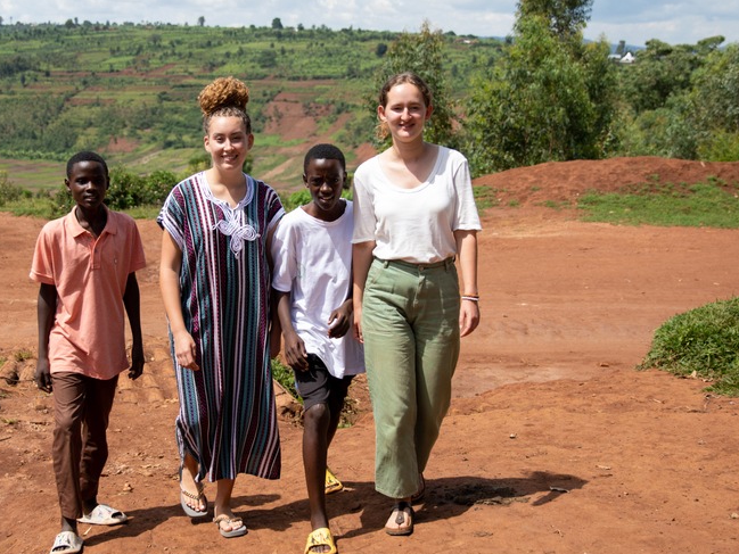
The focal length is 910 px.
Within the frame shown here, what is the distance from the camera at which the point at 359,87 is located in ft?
252

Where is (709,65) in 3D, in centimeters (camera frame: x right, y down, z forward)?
(1394, -873, 3915)

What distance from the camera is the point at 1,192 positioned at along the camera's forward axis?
22.1 meters

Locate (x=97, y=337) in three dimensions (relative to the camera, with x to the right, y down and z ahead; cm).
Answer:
(-116, 26, 377)

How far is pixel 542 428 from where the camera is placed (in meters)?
5.53

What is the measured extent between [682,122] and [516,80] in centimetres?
845

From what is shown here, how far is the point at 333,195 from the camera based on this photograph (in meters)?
3.70

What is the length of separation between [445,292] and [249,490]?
66.2 inches

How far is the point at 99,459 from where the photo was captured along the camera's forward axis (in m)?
3.95

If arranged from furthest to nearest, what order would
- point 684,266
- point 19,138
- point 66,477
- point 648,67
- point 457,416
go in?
point 19,138 > point 648,67 > point 684,266 > point 457,416 > point 66,477

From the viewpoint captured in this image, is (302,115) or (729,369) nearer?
(729,369)

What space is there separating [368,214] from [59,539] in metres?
1.87

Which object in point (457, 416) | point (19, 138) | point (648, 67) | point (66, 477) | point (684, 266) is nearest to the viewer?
point (66, 477)

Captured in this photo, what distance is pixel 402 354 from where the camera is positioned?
3.69m

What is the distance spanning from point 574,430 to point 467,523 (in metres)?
1.72

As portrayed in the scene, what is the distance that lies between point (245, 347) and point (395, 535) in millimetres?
1009

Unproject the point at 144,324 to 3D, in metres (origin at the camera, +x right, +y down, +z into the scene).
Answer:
(-2.23, 0.47, 8.82)

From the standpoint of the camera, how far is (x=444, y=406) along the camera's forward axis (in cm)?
385

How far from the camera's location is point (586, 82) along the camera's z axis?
2903cm

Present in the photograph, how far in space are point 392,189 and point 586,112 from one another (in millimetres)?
22210

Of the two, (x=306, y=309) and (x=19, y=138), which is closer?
(x=306, y=309)

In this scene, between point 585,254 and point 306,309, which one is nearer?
point 306,309

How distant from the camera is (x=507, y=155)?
24697 millimetres
